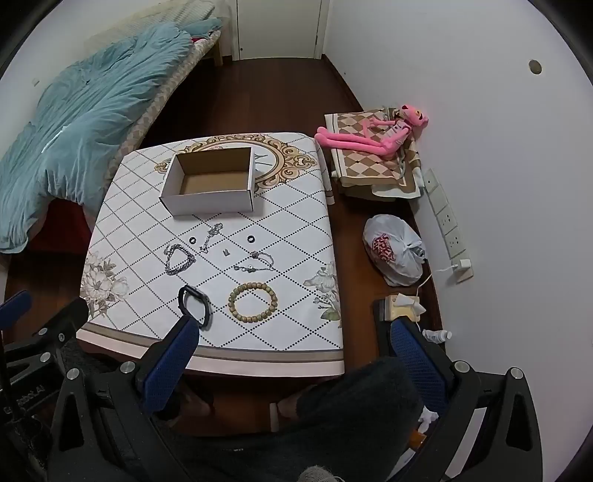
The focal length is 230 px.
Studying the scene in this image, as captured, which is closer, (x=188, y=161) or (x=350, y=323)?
(x=188, y=161)

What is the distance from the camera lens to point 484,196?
19.37 inches

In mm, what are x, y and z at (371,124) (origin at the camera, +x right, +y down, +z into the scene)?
(348, -584, 887)

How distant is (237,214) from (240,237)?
2.08 inches

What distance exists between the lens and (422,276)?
84.4 cm

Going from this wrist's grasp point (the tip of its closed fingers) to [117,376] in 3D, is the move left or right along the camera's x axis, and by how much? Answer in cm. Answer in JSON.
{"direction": "left", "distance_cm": 6.7}

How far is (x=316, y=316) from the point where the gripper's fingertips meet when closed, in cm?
25.6

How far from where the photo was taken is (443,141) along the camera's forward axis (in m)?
0.62

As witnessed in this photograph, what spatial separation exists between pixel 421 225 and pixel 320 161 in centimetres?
55.6

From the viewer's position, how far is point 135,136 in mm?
569

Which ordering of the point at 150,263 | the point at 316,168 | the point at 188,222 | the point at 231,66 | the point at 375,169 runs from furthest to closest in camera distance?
1. the point at 231,66
2. the point at 375,169
3. the point at 316,168
4. the point at 188,222
5. the point at 150,263

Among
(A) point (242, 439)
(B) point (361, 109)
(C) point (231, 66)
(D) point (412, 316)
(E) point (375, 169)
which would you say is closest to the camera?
(A) point (242, 439)

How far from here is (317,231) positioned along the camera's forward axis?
43.5cm

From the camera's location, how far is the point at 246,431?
23.72 inches

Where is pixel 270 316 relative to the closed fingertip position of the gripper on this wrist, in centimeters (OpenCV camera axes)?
(-4.1, 7.0, 24.0)

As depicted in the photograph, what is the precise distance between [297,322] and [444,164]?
74.1 centimetres

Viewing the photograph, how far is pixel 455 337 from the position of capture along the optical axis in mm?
634

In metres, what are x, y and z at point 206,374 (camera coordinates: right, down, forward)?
(-0.152, 0.210, 0.332)

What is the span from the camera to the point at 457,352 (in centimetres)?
61.5

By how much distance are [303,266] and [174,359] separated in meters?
0.33

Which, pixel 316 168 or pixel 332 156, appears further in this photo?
pixel 332 156

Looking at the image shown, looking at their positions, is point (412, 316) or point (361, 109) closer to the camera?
point (412, 316)

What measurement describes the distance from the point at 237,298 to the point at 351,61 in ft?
5.84

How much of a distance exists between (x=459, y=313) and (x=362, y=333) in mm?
371

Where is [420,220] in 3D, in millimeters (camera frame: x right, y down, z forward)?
(532, -137, 863)

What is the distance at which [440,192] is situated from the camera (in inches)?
27.78

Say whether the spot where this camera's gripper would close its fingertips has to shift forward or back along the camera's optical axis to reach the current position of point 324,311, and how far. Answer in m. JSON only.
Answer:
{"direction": "forward", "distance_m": 0.247}
